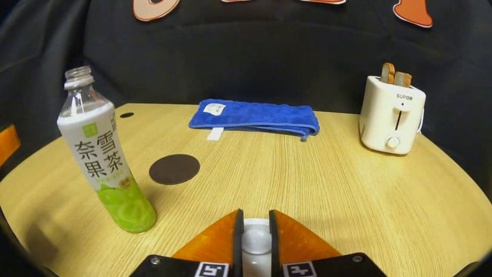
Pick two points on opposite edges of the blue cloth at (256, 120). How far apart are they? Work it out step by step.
True size ≈ 35.5 cm
Edge pixels: (191, 120), (318, 120)
Apparent size = 318 - 191 = 127 px
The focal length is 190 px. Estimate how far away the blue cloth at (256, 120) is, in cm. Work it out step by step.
Depth = focal length × true size / apparent size = 190 × 35.5 / 127 = 53.1 cm
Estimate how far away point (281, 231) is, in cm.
10.6
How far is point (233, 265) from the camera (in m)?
0.071
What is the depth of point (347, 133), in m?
0.491
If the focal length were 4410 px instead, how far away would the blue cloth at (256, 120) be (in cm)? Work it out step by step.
Depth = focal length × true size / apparent size = 4410 × 35.5 / 127 = 1232.7 cm
